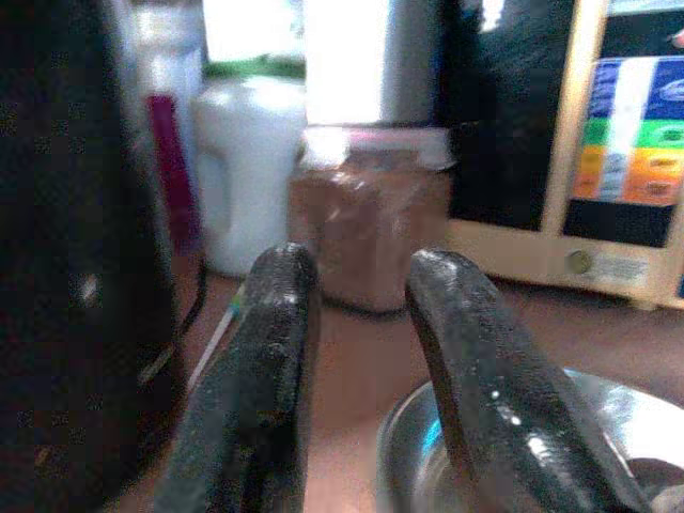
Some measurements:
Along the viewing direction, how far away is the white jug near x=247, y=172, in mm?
Roughly 375 mm from the viewpoint.
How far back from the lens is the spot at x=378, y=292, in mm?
It's roughly 330 mm from the lens.
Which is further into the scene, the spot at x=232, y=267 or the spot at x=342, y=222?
Farther: the spot at x=232, y=267
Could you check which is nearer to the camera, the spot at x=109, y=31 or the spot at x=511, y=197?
The spot at x=109, y=31 is the nearer one.
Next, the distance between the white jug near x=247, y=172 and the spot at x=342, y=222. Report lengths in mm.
107 mm or so.
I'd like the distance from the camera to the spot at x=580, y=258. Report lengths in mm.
The depth is 344 mm.
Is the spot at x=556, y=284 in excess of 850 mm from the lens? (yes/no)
no
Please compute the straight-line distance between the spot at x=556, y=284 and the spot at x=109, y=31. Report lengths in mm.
My estimate is 353 mm.
